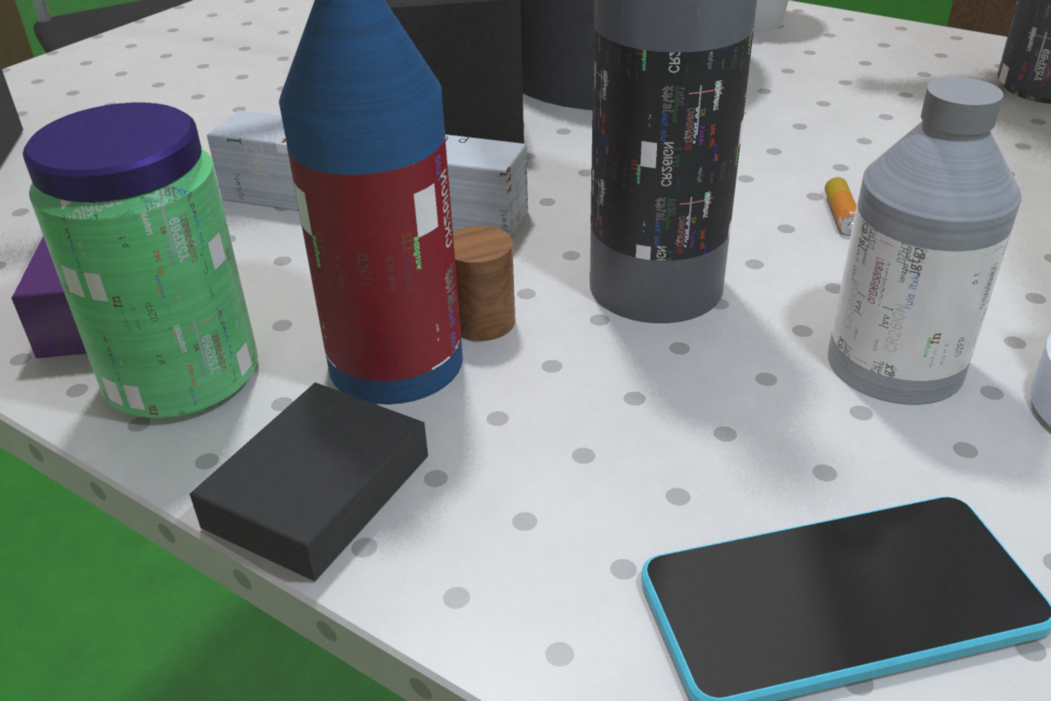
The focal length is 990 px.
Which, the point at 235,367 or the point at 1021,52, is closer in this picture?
the point at 235,367

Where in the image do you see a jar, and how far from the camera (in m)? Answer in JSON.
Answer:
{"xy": [144, 256], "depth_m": 0.422}

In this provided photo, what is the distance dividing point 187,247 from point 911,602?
13.03 inches

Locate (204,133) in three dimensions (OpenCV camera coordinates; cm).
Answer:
(-24.2, -16.4, 74.3)

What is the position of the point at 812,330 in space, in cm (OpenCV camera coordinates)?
(15.3, -1.1, 52.6)

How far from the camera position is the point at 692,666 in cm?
35.2

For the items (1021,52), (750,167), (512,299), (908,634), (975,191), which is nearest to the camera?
(908,634)

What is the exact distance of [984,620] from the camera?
14.39 inches

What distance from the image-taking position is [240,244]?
612 mm

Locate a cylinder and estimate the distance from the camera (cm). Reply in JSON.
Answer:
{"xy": [484, 282], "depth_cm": 50.3}

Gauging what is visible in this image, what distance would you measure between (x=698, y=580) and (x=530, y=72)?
0.50 metres

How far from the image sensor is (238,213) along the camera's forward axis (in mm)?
644

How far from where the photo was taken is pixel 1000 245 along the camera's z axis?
430 millimetres

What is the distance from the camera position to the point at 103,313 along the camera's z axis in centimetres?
43.7

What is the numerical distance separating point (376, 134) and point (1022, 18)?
56.6cm

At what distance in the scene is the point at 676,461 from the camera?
1.471ft

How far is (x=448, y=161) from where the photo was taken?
1.934 feet

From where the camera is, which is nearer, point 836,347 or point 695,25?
point 695,25

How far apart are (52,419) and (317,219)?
0.17 m
